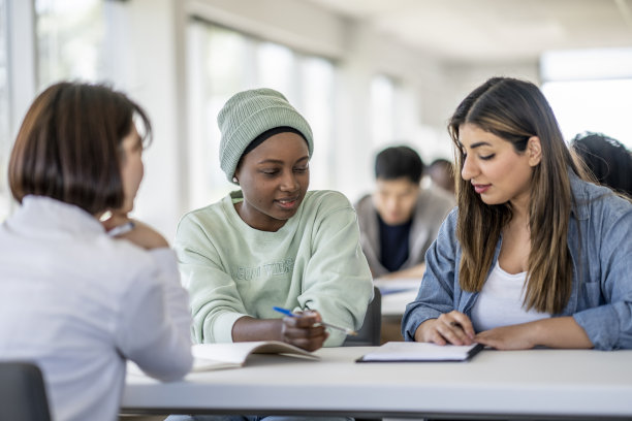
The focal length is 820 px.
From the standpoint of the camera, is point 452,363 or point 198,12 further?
point 198,12

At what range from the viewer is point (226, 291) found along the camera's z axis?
6.59 ft

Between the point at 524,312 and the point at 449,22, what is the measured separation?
8.87 meters

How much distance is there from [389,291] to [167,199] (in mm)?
3044

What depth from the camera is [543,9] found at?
946 cm

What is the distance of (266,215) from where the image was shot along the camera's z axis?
7.05ft

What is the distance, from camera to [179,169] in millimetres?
6133

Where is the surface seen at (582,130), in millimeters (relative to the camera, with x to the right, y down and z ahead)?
(881, -264, 2691)

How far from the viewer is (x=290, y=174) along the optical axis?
205 cm

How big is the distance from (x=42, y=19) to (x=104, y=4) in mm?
762

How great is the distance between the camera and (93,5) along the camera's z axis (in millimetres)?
5730

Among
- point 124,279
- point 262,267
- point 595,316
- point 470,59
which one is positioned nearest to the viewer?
point 124,279

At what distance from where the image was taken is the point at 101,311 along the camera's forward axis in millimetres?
1232

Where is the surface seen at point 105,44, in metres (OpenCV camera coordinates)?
(-1.53, -1.20, 5.93)

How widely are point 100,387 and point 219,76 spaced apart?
6315mm

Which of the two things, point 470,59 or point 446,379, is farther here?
point 470,59

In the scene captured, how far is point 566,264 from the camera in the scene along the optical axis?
190 centimetres

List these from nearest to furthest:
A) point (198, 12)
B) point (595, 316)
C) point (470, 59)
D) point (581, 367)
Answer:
point (581, 367), point (595, 316), point (198, 12), point (470, 59)

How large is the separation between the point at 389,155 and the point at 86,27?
2.61 metres

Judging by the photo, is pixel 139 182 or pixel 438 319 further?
pixel 438 319

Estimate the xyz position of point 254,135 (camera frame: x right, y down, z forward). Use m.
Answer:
(-0.16, -0.19, 2.06)

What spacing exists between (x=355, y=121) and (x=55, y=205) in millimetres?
8998

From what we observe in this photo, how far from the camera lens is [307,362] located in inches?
64.4
